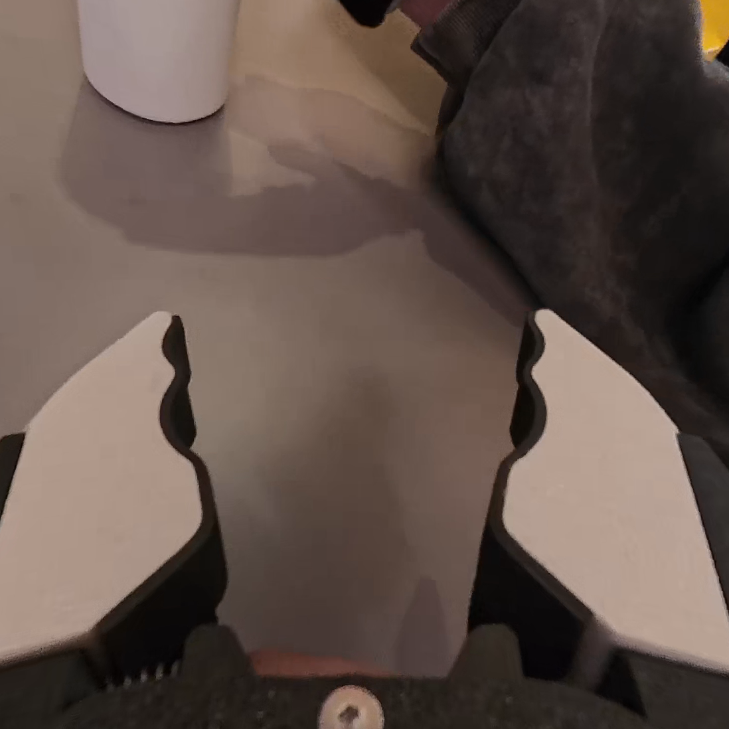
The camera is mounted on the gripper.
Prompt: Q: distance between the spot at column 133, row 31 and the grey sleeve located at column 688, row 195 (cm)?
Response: Looks like 27.0 centimeters.

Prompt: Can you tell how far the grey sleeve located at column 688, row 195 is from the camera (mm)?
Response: 259 millimeters.

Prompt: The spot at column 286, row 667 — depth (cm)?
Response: About 16.9 centimeters.

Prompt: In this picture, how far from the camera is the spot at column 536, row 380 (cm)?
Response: The camera is 9.9 centimeters from the spot at column 536, row 380.

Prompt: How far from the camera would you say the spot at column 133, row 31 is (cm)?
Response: Around 23.3 centimeters.

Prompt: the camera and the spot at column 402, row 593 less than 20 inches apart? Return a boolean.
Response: true

